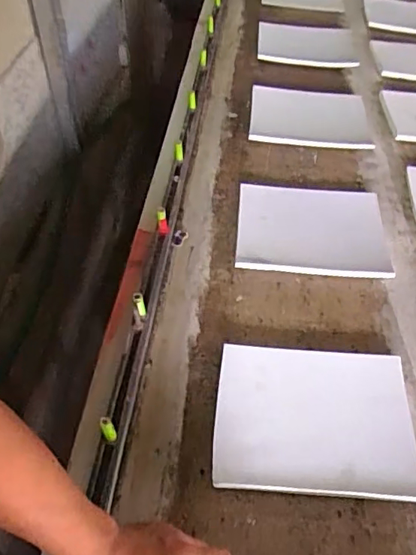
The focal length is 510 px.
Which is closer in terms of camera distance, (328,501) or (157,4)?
(328,501)

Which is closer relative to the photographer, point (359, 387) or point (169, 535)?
point (169, 535)

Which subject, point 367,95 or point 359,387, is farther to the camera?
point 367,95

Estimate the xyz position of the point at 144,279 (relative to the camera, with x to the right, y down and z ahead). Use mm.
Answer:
(-95, 3, 825)

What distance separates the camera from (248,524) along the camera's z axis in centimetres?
60.6

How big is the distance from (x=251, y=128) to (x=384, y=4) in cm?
76.7

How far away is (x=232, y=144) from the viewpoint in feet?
3.446

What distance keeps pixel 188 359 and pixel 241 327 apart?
0.098m

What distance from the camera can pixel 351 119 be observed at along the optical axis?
108.3 cm

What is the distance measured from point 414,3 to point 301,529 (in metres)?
1.490

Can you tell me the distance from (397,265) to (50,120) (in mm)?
860

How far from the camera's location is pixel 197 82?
1.173m

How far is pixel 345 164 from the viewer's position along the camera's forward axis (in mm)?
997

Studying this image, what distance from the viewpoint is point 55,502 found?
47.1cm

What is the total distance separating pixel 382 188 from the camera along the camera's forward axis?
0.970 m

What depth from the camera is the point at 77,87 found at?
128.7cm

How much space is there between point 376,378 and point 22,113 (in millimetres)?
847

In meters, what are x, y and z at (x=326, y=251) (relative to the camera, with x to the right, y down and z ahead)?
(0.204, -0.044, 0.857)

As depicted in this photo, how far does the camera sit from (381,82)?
45.94 inches

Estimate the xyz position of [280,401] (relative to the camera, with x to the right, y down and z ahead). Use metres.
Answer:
(0.100, 0.167, 0.690)

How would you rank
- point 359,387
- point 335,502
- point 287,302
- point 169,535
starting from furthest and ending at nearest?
point 287,302, point 359,387, point 335,502, point 169,535

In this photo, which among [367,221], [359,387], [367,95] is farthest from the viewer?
[367,95]

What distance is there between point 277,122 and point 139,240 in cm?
40.8
